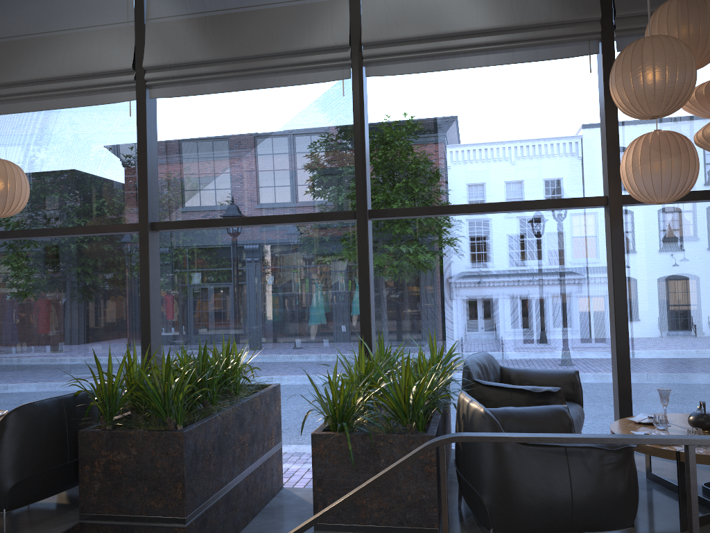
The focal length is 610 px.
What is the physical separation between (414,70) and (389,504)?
11.7 feet

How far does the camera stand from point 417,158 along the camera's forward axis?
66.7 feet

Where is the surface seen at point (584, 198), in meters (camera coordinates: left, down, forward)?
(-1.87, -0.55, 5.02)

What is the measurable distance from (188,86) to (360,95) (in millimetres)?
1642

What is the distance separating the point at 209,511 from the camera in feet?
12.8

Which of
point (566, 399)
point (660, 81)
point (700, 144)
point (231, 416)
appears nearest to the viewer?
point (660, 81)

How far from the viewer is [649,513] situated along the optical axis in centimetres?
354

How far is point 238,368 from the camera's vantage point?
4891 millimetres

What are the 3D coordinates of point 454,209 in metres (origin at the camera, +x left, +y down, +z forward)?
(-0.84, -0.49, 5.22)

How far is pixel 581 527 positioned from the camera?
9.52 feet

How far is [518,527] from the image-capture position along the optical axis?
2916 millimetres

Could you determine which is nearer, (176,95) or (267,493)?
(267,493)

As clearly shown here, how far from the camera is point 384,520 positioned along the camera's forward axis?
338cm

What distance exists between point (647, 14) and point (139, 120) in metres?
4.48

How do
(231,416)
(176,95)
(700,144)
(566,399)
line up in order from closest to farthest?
(700,144), (231,416), (566,399), (176,95)

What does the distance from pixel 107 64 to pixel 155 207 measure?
1409 mm

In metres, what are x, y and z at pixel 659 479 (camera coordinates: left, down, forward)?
(-2.00, 1.40, 4.05)

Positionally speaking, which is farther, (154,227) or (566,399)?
(154,227)

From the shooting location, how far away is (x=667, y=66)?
341 cm

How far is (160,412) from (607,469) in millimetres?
2518

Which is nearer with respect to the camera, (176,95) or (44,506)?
(44,506)

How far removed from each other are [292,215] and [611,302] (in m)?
2.79

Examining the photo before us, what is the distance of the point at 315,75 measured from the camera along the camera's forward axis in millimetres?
5473
